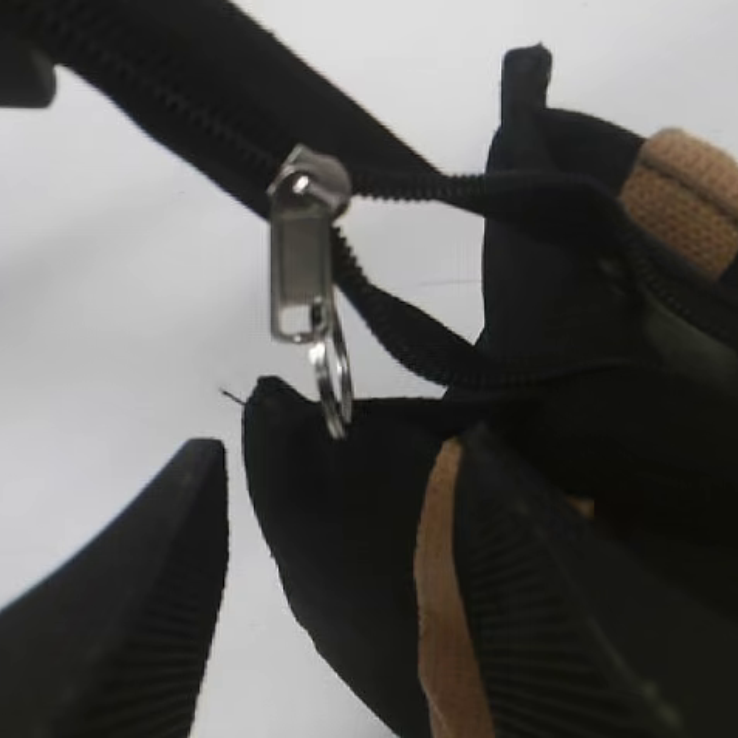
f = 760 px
would sliding the gripper to the right take it further from the bag at x=585, y=543?
Answer:
no
quick check: the tan strap at x=689, y=195 to the left of gripper?
Answer:
no
Would getting the bag at x=585, y=543 to the tan strap at x=689, y=195 involve moving it closer to the camera or farther from the camera?
Answer:
farther
For the gripper to back away from the tan strap at x=689, y=195, is the correct image-space direction up or down?
Answer:
down
quick one: in the image, would the bag at x=585, y=543 go down or up to get to the tan strap at x=689, y=195?
Answer:
up
